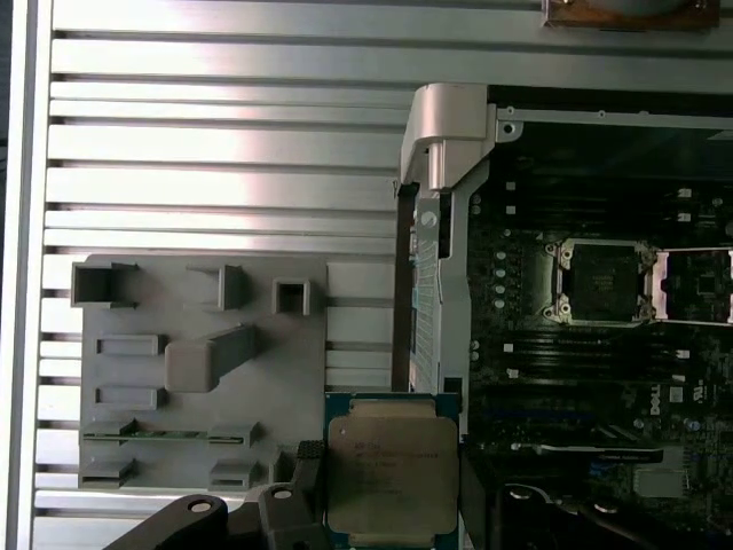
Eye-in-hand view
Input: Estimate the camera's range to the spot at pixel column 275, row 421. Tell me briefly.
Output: Approximately 405mm.
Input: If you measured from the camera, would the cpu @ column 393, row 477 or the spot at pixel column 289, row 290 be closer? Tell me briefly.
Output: The cpu @ column 393, row 477 sits closer.
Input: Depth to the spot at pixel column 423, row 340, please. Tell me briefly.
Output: I'd estimate 310mm.
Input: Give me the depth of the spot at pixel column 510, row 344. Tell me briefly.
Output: Roughly 385mm from the viewpoint.
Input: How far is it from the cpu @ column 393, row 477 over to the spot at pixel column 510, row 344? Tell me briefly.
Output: 264mm
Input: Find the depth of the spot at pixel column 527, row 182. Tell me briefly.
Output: 388mm.
